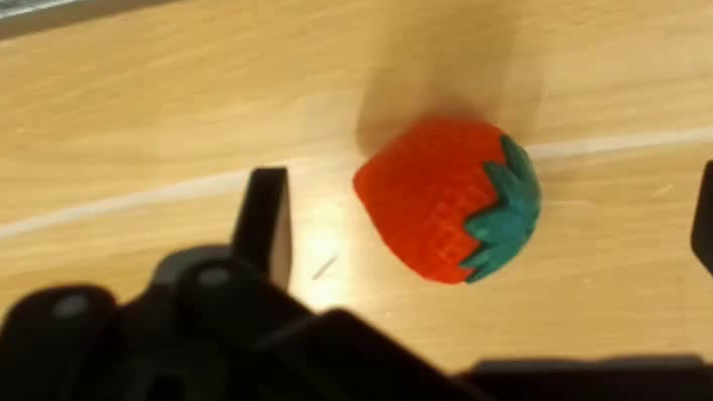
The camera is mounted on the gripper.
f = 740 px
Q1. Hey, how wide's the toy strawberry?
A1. Approximately 4.0 cm.

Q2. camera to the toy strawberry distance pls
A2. That's 16.8 cm.

